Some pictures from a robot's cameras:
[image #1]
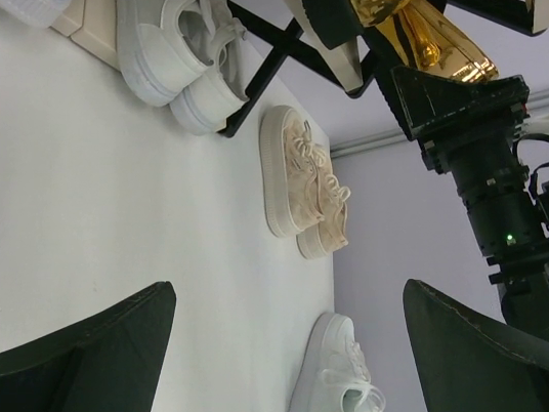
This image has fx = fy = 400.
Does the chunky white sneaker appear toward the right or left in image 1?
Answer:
Left
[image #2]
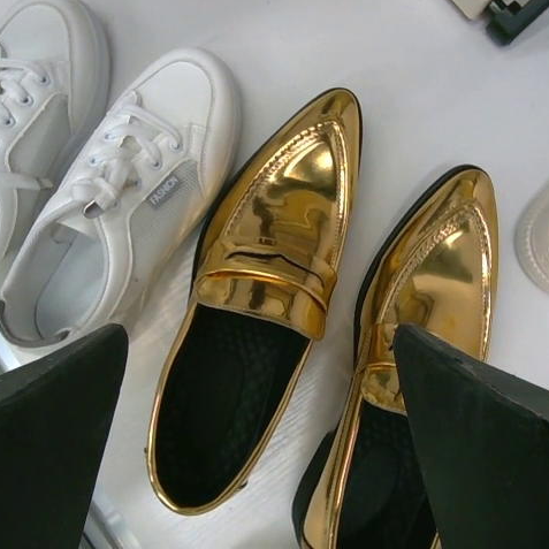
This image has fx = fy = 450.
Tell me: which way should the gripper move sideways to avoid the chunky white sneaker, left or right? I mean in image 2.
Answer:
Right
